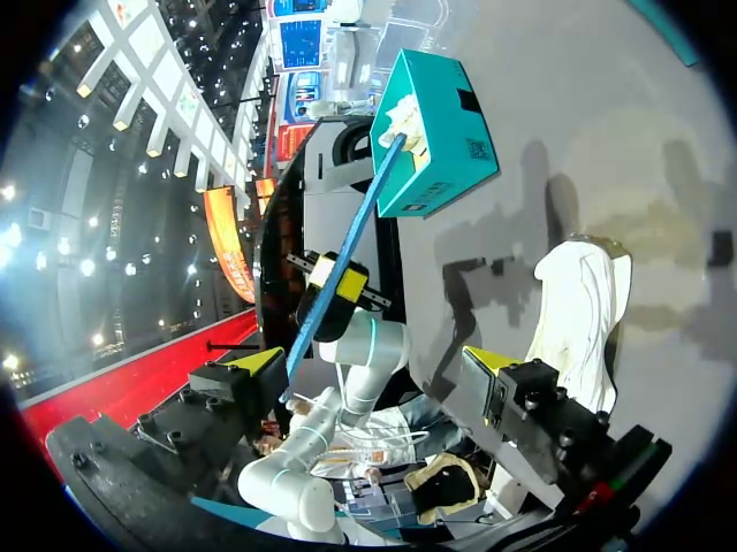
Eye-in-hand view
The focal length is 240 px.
[INFO] the point at <192, 151> or the point at <214, 154> farther away: the point at <214, 154>
[INFO] the point at <465, 114> depth value: 1.2ft
[INFO] the point at <560, 154> range from camera: 0.8ft
[INFO] Distance (the point at <194, 176>, the point at <377, 232>): 20.0ft
[INFO] depth of the point at <194, 176>: 17.1ft
[INFO] the point at <288, 181> z-depth: 8.4ft
[INFO] camera range to the point at <377, 232>: 9.0ft
[INFO] the point at <192, 151>–the point at <214, 154> distance: 2.8ft
